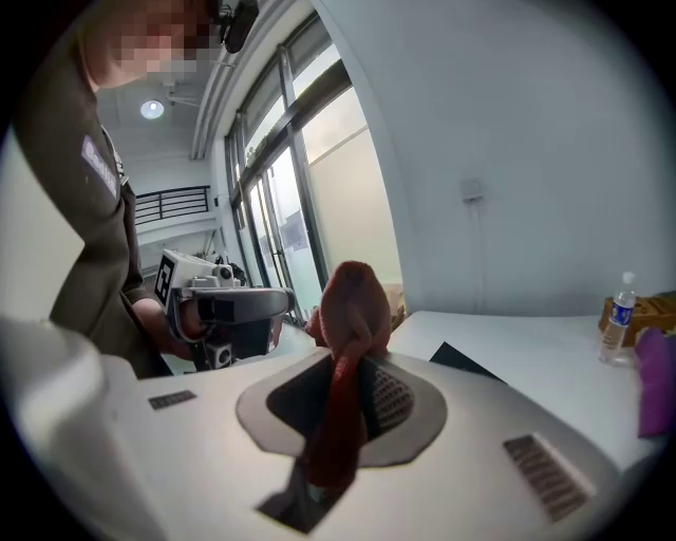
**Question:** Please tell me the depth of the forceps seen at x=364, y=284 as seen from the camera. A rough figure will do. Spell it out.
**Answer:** Not in view

**Question:** Depth of pixel x=339, y=248 from the viewer? A rough figure will do. Spell it out.
**Answer:** One hundred forty-three centimetres

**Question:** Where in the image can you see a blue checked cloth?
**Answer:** Blue checked cloth not found

**Question:** Can the camera see the cloth right now? Reply YES or NO.
**Answer:** YES

**Question:** closer one? pixel x=331, y=378 / pixel x=356, y=193
**Answer:** Pixel x=331, y=378

